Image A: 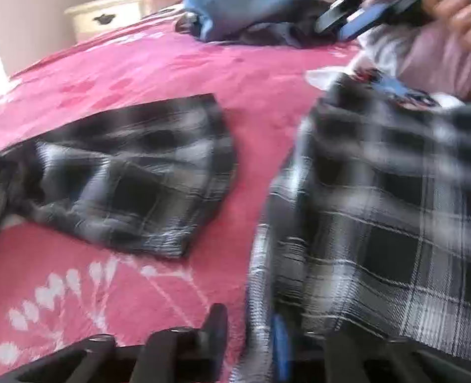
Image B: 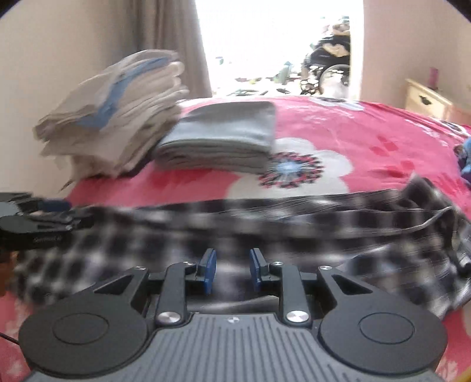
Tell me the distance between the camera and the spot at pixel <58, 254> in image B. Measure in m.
~0.263 m.
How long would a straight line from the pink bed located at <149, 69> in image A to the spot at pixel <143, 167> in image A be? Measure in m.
~0.357 m.
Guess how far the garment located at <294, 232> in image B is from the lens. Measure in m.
~0.265 m.
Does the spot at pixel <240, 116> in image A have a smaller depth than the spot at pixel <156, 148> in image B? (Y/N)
Y.
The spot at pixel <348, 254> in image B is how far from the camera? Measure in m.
~0.230 m.
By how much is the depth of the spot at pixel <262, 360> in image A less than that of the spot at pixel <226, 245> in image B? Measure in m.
0.125 m.
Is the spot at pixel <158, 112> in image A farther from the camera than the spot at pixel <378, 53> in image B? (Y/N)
N.
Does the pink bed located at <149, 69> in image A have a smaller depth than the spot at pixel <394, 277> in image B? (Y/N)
N.
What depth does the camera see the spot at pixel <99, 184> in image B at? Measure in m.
~0.415 m.
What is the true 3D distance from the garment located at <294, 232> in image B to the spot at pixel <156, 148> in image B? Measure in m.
~0.315 m.
